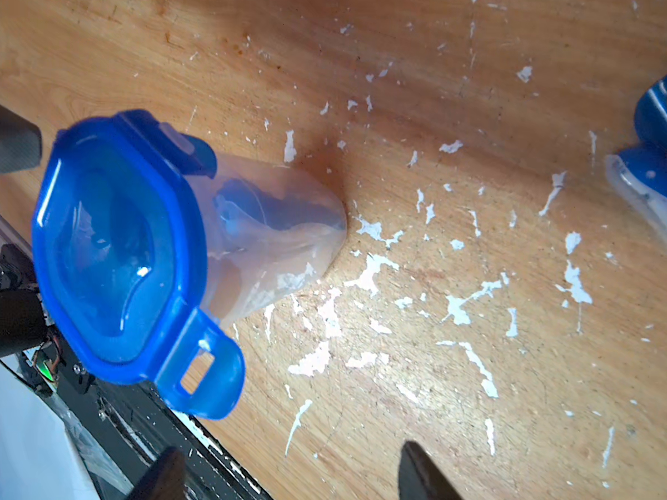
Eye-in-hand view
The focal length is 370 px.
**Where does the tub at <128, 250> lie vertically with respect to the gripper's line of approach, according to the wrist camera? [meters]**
up 0.034

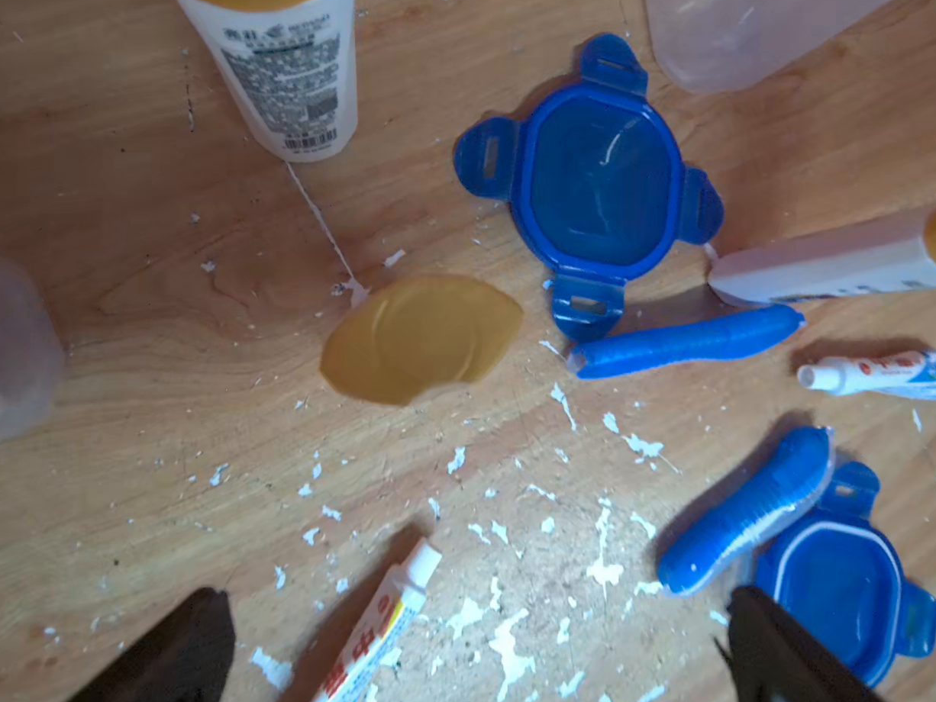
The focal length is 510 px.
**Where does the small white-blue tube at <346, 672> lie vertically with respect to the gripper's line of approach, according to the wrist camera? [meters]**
down 0.101

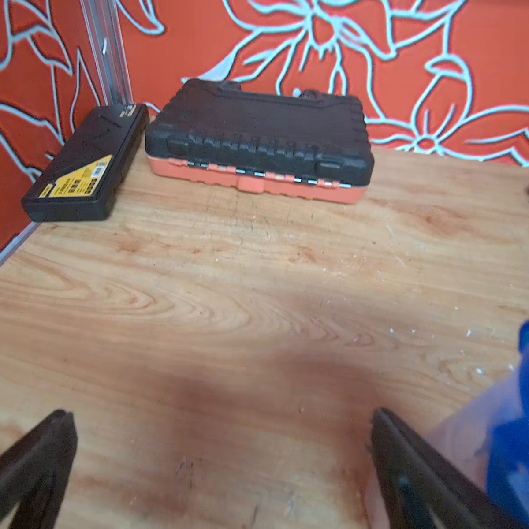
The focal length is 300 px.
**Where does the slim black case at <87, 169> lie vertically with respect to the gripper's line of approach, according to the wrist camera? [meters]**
up 0.015

